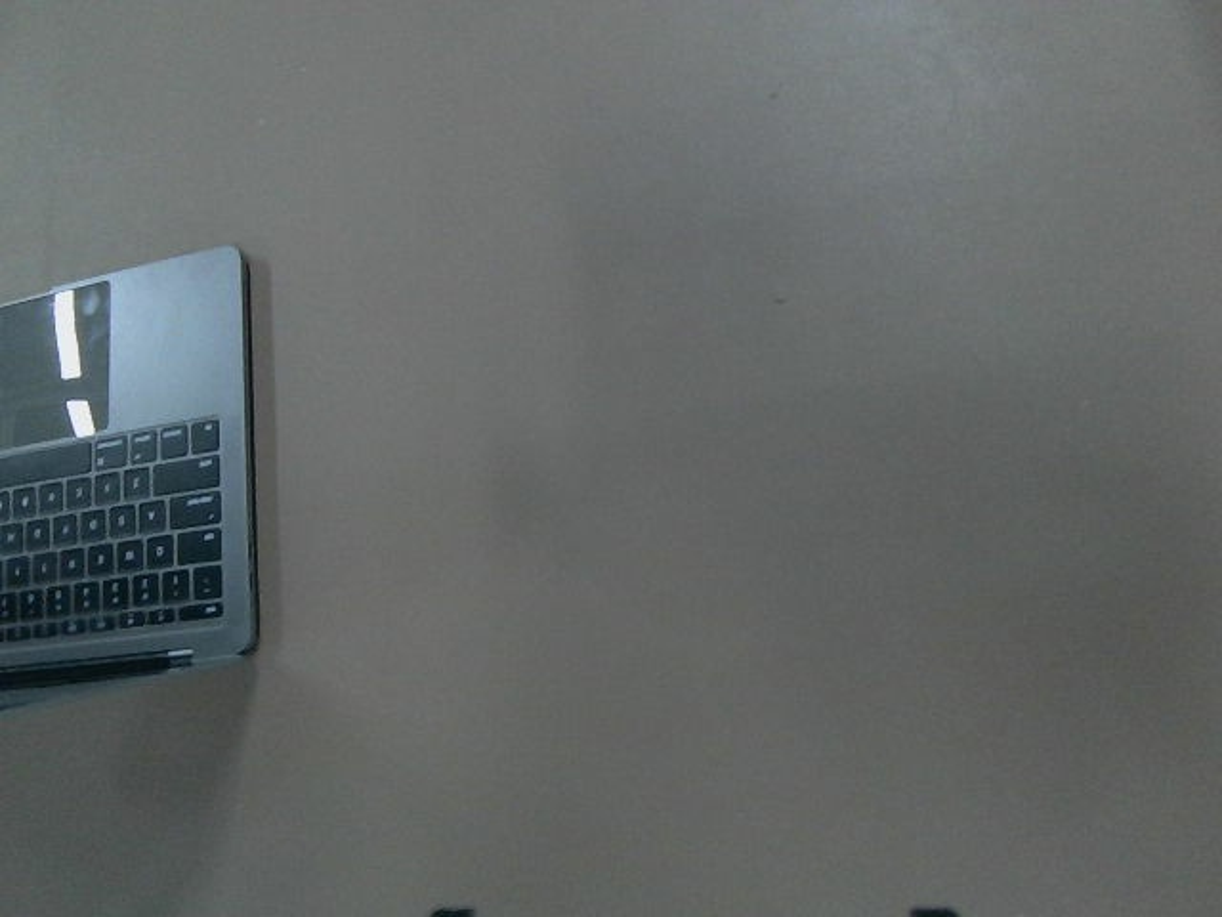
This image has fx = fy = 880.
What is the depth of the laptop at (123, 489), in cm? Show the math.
Physical size: about 21.6 cm
Edge pixels: (117, 271), (129, 674)
Size in pixels = sqrt((129 - 117)^2 + (674 - 271)^2) = 403 px
Depth = focal length * physical size / size in pixels = 880 * 21.6 / 403 = 47.2 cm
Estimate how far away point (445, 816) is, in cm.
39.0
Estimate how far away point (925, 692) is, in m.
0.339
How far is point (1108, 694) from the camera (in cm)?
32.0
